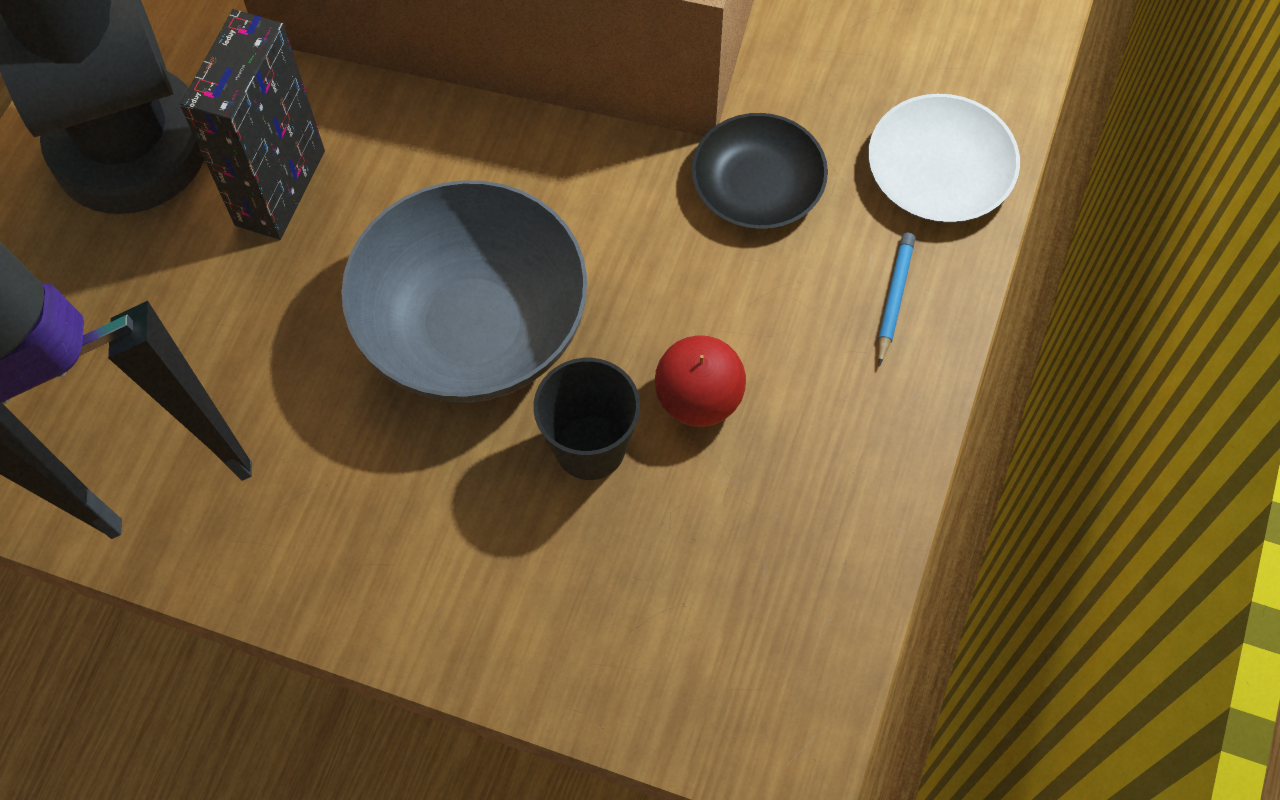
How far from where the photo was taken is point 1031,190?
1.33m

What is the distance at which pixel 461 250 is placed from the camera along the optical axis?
129.3cm

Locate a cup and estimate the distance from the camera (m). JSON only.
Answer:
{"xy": [587, 415], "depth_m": 1.240}

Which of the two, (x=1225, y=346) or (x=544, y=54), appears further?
(x=544, y=54)

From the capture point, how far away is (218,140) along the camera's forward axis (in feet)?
3.91

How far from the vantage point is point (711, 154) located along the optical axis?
4.363 feet

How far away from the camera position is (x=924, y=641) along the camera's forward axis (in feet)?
7.00

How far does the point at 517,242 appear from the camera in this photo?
4.217 feet

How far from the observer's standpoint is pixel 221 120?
1.16 m

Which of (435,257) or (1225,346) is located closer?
(1225,346)

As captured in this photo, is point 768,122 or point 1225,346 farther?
point 768,122

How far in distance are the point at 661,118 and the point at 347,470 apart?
388 millimetres

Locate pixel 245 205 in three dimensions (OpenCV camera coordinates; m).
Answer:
(-0.308, -0.152, 1.275)

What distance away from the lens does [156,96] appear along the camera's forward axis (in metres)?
1.23

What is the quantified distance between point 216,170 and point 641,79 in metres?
0.34

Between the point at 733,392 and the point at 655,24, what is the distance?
285 mm

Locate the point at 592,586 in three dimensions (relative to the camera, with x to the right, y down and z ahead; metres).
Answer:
(-0.035, 0.136, 1.190)

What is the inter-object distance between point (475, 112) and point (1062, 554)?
0.63 meters
